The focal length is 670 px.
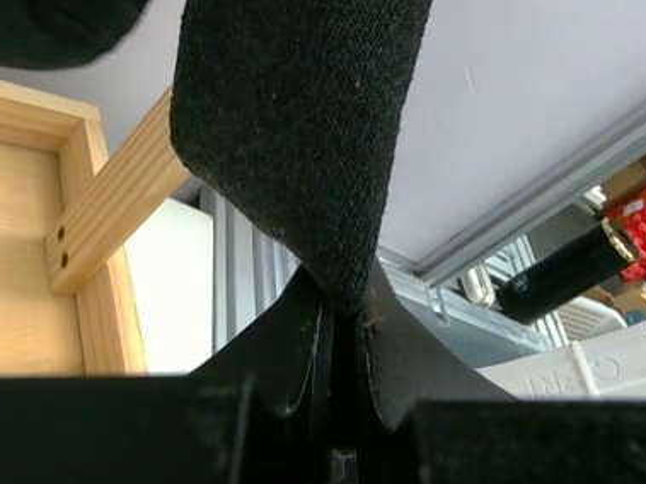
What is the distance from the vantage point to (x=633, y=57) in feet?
1.937

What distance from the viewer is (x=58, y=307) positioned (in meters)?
0.446

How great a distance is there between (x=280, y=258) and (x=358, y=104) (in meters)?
0.549

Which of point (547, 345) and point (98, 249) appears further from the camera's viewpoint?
point (547, 345)

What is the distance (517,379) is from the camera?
36.8 centimetres

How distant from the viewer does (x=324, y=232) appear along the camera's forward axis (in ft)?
0.343

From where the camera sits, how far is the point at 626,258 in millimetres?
773

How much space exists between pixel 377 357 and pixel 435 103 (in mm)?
544

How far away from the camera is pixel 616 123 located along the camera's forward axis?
2.154 ft

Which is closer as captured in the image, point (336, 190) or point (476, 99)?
point (336, 190)

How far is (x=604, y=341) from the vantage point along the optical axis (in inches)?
14.28

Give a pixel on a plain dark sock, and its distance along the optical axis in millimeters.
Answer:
[311, 23], 97 millimeters

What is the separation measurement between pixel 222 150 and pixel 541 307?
0.803 m

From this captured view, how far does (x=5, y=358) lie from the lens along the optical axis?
0.405 metres

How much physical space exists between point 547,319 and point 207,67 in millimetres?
924

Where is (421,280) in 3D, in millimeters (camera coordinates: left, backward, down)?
(-115, -783, 43)

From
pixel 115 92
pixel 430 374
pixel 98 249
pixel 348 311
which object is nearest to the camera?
pixel 430 374

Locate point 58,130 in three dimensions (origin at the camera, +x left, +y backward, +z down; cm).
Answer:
(19.5, -48.8, -8.3)
